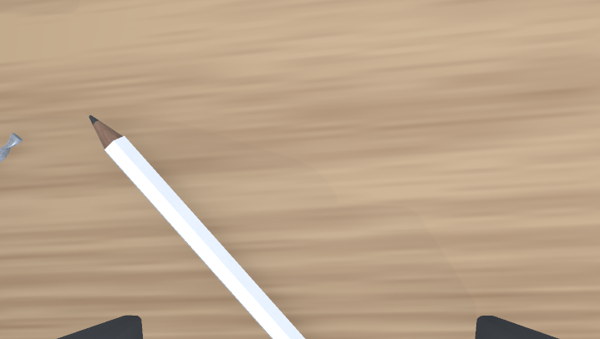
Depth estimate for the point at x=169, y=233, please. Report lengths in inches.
Seen from the camera, the point at x=169, y=233 lies at a depth of 5.0 inches.

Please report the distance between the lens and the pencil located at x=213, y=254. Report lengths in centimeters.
Relative to the camera, the pencil located at x=213, y=254 sits at a depth of 11.9 centimeters.

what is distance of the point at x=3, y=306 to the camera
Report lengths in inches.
The camera sees the point at x=3, y=306 at a depth of 5.4 inches.

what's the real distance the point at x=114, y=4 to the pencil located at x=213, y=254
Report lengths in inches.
The vector from the point at x=114, y=4 to the pencil located at x=213, y=254 has a length of 2.8 inches.

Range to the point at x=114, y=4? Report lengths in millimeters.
The point at x=114, y=4 appears at a camera distance of 124 millimeters.

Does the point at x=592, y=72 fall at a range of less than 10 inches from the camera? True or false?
true

